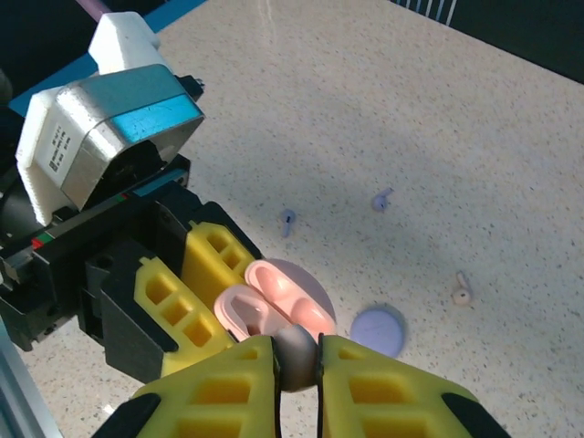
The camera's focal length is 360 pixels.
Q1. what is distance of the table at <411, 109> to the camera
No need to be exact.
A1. 47 cm.

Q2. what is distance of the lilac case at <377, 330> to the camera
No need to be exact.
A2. 33 cm.

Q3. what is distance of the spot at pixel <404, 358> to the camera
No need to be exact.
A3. 32 cm.

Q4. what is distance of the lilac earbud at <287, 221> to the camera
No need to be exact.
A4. 40 cm.

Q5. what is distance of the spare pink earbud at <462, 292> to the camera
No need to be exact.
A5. 35 cm.

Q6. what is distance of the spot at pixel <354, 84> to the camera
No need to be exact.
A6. 50 cm.

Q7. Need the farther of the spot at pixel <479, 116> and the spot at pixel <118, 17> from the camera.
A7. The spot at pixel <479, 116>.

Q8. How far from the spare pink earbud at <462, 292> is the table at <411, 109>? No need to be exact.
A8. 25 cm.

